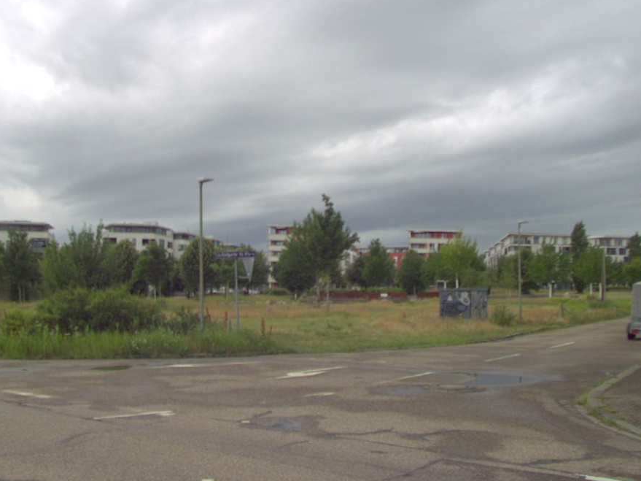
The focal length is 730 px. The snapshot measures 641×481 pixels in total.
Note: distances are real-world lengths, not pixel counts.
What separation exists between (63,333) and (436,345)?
485 inches

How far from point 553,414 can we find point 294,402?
3.54 metres

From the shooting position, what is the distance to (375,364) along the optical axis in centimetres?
1735

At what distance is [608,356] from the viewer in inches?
790

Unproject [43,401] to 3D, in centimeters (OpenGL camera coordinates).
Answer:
(-430, -242, -1071)

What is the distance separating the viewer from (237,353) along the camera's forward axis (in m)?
21.1

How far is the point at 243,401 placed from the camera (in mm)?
10829

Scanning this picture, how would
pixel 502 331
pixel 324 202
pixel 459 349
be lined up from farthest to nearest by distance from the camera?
pixel 324 202
pixel 502 331
pixel 459 349

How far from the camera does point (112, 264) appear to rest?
25.3 meters

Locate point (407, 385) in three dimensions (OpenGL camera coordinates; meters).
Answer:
(1.49, -2.48, -12.93)

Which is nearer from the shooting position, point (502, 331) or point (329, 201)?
point (502, 331)

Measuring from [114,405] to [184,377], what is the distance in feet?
13.0

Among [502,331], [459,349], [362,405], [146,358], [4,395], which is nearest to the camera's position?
[362,405]

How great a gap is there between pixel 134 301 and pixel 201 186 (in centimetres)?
410

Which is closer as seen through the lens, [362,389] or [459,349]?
[362,389]

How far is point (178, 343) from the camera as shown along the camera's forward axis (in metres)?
20.8

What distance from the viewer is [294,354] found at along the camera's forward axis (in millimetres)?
21446

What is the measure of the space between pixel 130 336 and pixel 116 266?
13.9ft

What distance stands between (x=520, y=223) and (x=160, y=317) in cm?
2322

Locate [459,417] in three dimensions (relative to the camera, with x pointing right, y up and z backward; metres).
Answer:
(1.78, -2.25, -9.73)

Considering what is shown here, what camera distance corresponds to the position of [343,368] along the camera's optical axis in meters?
16.1

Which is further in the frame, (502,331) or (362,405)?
(502,331)

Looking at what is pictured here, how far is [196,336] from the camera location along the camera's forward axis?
21896 millimetres
